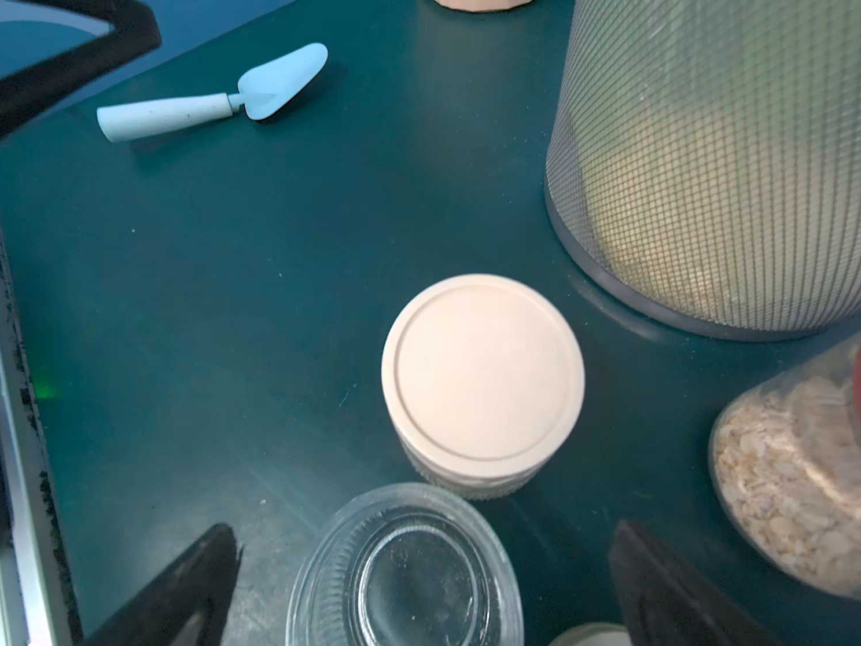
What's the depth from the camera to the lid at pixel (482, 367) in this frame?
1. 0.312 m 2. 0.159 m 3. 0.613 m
2.
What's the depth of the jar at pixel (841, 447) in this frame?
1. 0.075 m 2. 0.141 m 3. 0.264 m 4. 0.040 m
2.
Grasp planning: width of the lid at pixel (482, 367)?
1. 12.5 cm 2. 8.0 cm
2.
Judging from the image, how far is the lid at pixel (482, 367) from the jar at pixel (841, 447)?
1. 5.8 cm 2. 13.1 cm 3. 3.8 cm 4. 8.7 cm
2.
